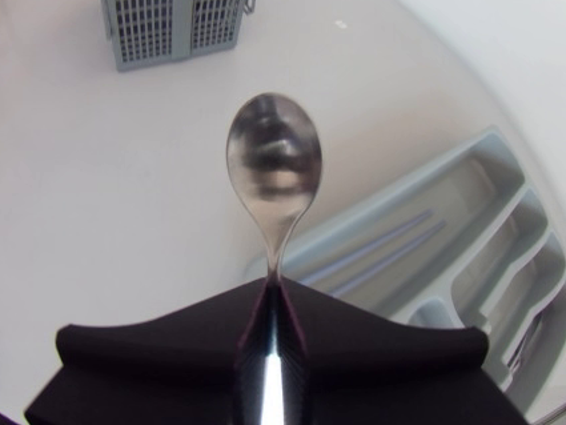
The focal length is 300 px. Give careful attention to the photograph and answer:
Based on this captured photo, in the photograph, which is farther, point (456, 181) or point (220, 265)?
point (456, 181)

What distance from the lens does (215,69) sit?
29.8cm

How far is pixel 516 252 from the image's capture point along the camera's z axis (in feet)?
0.926

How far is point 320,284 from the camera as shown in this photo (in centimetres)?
23.2

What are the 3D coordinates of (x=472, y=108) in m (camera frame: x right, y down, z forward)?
(0.318, -0.172, 0.415)

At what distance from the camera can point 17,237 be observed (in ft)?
0.594

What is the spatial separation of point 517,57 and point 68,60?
0.723 meters

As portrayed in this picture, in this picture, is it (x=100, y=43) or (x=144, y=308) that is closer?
(x=144, y=308)

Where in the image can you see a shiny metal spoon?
(272,160)

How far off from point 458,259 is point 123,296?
26.5cm

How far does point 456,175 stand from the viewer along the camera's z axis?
0.328 metres

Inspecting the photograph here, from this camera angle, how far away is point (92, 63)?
0.265m

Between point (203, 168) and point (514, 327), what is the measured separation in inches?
14.47

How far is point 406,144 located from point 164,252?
0.281 metres

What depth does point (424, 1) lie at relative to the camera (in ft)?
1.618

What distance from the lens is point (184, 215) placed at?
0.752 ft

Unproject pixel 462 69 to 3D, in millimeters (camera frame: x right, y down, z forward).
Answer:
(354, -276, 469)
